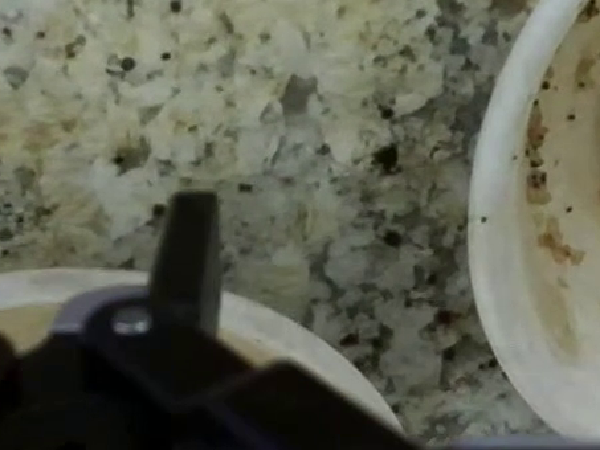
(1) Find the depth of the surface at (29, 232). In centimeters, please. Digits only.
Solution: 29.8
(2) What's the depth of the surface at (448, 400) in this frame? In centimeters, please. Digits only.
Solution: 35.3
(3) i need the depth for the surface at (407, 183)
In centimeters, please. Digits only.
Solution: 31.1
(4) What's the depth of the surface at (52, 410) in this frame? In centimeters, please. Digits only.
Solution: 11.3
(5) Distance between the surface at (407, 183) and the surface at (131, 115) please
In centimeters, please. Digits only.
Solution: 9.0
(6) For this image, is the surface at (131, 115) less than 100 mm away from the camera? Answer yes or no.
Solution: no
